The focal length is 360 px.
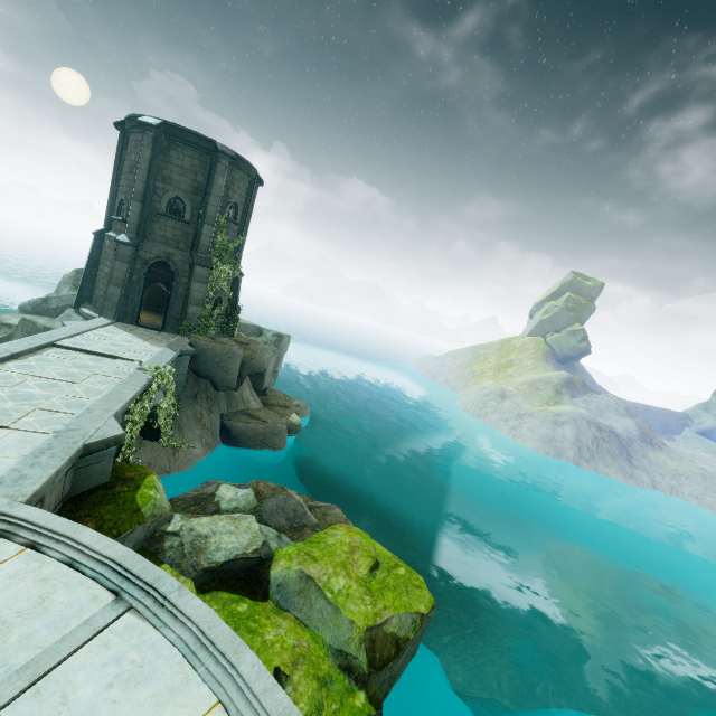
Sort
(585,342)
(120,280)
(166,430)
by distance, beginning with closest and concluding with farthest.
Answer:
1. (166,430)
2. (120,280)
3. (585,342)

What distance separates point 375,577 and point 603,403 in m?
46.3

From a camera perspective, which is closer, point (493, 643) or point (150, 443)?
point (150, 443)

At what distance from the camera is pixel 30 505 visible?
530 centimetres

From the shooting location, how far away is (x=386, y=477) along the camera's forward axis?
36.0 m

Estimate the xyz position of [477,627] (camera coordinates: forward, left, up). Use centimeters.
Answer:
(1961, -653, -1474)

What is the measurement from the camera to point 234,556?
816cm

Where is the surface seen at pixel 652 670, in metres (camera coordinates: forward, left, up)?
(20.30, -16.71, -17.73)

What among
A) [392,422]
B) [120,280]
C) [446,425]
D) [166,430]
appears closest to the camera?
[166,430]

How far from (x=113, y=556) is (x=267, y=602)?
184 inches

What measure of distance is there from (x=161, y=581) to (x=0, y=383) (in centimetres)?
781

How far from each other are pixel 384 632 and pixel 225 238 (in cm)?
1896

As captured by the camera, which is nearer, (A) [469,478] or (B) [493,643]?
(B) [493,643]

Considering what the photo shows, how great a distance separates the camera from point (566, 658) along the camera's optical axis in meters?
20.4

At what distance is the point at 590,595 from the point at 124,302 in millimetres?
34626

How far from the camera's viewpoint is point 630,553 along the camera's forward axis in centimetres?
2769

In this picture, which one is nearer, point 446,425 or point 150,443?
point 150,443

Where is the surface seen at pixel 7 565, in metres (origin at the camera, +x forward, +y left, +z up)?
(4.31, 4.22, -2.50)

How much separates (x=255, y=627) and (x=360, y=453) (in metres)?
33.3

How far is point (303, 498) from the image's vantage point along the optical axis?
617 inches

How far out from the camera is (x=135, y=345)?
48.4ft

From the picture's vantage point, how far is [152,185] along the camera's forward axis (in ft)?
56.7

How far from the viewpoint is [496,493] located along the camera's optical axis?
31.8m
